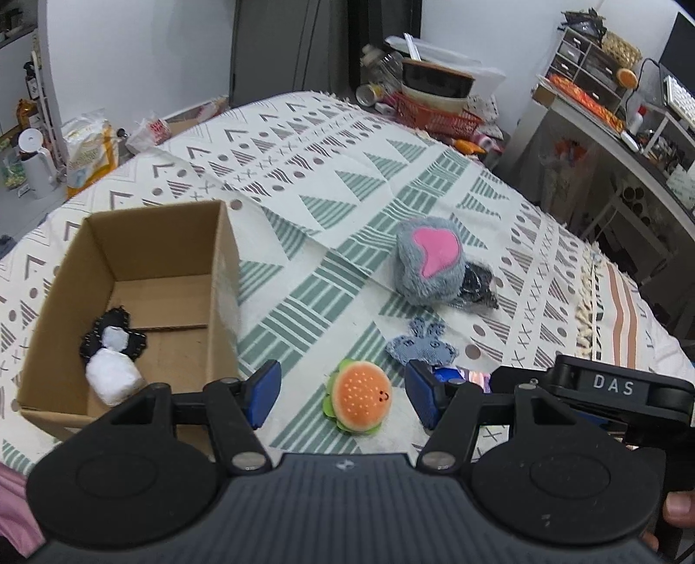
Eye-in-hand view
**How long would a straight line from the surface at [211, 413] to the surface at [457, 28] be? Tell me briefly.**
The real-world distance between the surface at [211, 413] and the surface at [457, 28] is approximately 113.0 centimetres.

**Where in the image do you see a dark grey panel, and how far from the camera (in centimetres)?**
[278, 48], 111.6 centimetres

